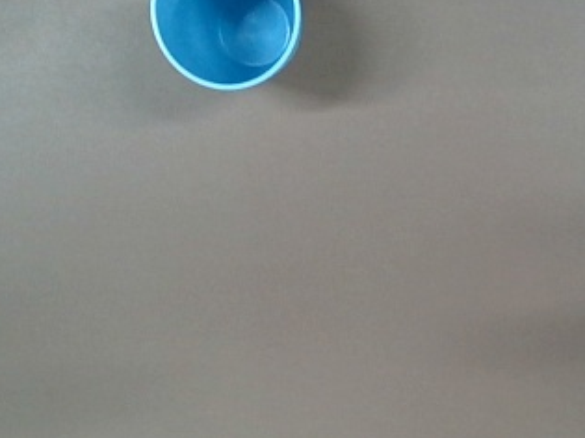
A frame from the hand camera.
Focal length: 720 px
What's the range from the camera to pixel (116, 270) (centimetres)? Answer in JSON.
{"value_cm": 53.5}
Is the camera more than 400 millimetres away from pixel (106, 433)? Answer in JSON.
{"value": true}
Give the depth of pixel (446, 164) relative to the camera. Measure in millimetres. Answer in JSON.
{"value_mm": 493}
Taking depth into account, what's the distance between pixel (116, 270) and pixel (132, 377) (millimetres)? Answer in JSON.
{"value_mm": 83}
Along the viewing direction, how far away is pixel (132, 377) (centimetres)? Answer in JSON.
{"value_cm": 54.9}
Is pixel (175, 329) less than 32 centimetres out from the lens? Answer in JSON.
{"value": false}
